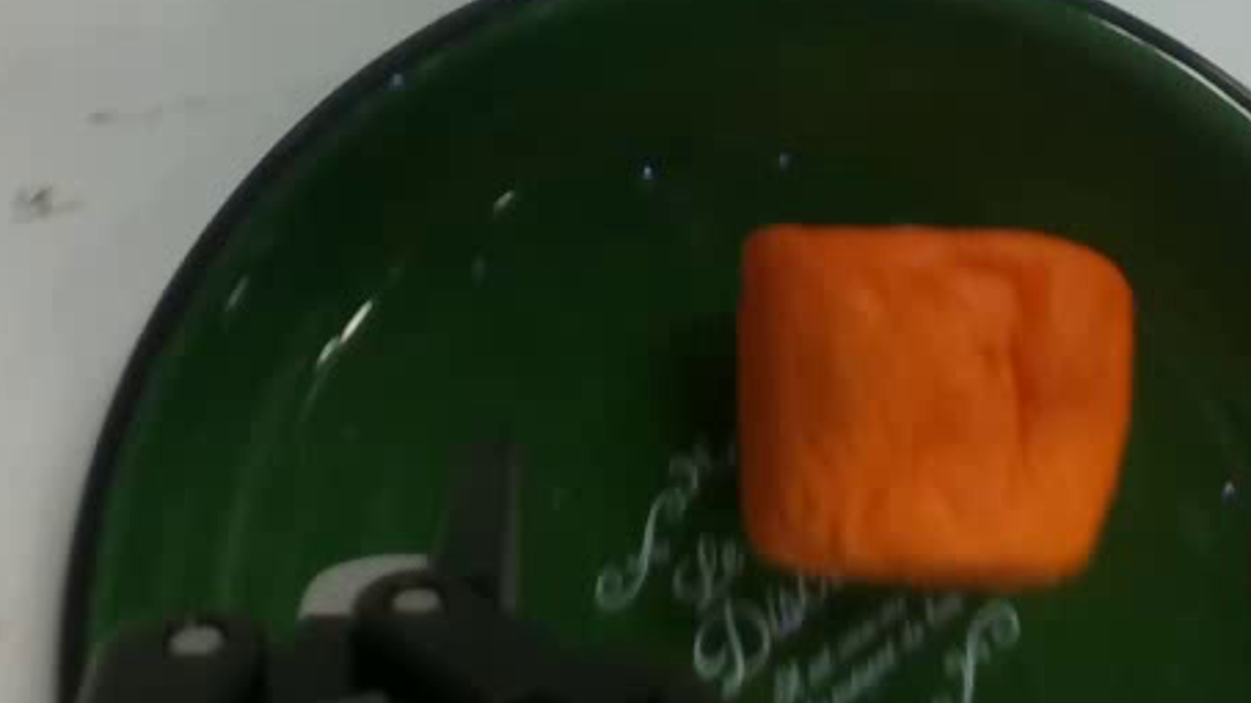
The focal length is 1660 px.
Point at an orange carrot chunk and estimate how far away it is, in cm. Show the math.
Pixel: (935, 401)
Opposite edges: (737, 406), (1131, 406)
Apparent size = 1131 - 737 = 394 px
Real size ≈ 5.9 cm
Depth = focal length * real size / apparent size = 1660 * 5.9 / 394 = 24.9 cm
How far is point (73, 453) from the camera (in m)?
0.299
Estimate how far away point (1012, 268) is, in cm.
24.8
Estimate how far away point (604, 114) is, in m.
0.306
